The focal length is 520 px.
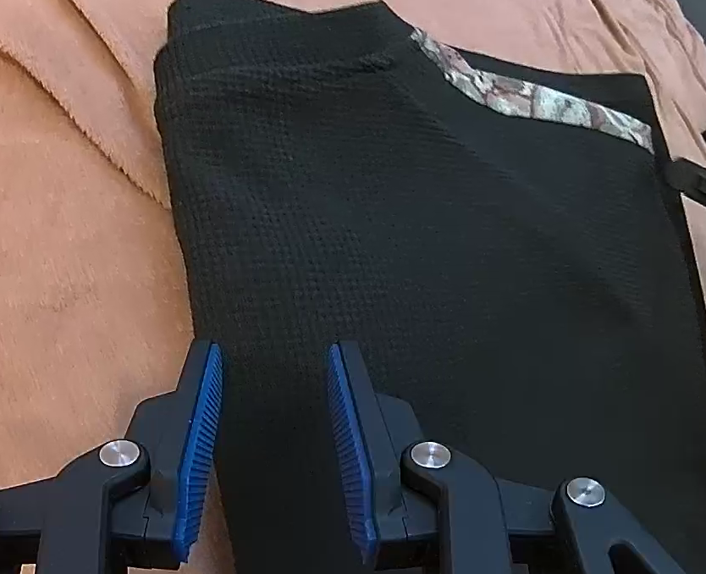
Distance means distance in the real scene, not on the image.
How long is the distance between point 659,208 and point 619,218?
52 millimetres

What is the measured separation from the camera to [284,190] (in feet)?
0.497

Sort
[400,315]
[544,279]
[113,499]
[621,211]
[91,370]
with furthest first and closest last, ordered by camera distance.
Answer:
[621,211], [544,279], [400,315], [91,370], [113,499]

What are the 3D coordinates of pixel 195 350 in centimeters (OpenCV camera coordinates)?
(-3.3, 1.4, 10.7)

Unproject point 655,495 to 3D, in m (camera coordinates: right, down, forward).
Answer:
(0.159, 0.111, 0.221)

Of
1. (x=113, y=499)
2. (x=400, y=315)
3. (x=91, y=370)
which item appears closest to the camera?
(x=113, y=499)

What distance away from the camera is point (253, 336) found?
139 millimetres

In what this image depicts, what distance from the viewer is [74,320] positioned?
0.133 metres

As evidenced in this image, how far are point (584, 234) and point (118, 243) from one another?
19.5 cm

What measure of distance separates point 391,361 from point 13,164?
0.430 ft

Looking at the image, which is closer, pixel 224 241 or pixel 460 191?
pixel 224 241

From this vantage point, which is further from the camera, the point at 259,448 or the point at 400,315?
the point at 400,315

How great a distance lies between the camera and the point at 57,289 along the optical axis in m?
0.131

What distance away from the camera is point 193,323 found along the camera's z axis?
0.451 feet

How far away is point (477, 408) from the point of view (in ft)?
0.573

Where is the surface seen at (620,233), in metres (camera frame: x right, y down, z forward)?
(0.139, -0.023, 0.242)

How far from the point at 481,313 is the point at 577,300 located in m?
0.060

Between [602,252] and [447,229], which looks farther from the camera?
[602,252]

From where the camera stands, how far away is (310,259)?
0.149 m

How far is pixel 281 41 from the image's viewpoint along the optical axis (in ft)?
0.517

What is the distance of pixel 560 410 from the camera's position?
7.73 inches

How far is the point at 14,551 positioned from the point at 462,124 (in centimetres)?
19.9

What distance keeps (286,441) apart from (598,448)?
14.5 cm
